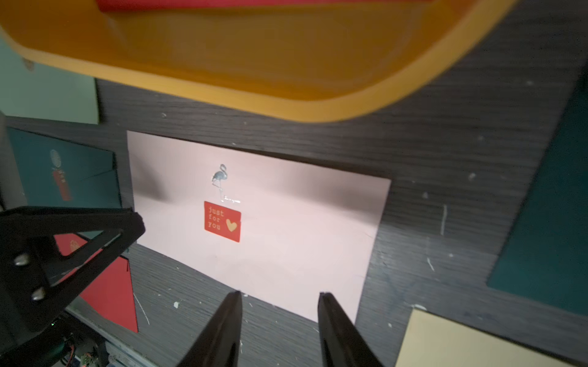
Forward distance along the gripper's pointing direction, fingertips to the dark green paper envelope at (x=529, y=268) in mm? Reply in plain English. The forward distance from the fingertips along the tool axis to the dark green paper envelope at (x=529, y=268) is 13 millimeters.
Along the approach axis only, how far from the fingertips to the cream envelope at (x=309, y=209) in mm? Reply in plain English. In the gripper's forward direction, the gap from the tips to the cream envelope at (x=309, y=209) measures 57 millimeters.
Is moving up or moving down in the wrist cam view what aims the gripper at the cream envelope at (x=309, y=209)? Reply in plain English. In image space, the end effector points at the cream envelope at (x=309, y=209) after moving up.
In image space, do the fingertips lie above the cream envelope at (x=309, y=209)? No.
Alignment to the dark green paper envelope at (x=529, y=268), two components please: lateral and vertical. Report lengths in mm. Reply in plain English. In the wrist camera view, aligning the jaws with the dark green paper envelope at (x=529, y=268) takes a move of 122 millimeters to the right and 7 millimeters up.
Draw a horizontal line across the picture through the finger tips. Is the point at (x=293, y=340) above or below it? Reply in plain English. In the picture, the point at (x=293, y=340) is below the finger tips.
